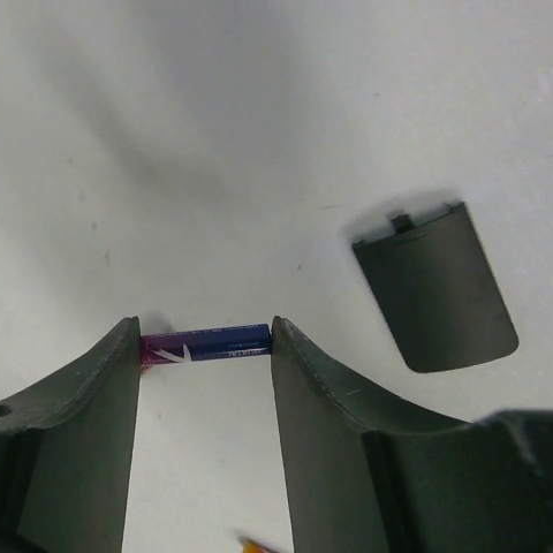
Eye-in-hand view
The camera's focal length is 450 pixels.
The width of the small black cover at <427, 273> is 37 mm.
